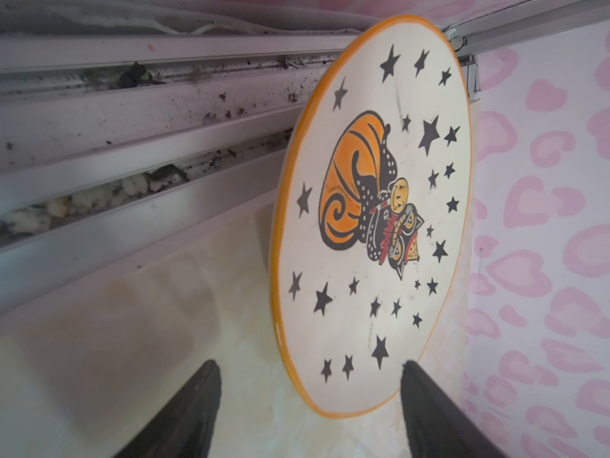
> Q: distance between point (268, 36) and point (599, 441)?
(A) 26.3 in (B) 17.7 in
A
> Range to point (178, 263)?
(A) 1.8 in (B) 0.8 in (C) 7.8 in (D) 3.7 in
D
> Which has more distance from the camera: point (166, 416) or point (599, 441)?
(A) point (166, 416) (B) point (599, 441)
B
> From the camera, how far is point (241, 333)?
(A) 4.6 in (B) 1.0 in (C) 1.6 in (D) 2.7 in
A
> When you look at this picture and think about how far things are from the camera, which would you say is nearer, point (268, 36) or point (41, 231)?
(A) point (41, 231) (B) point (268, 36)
A
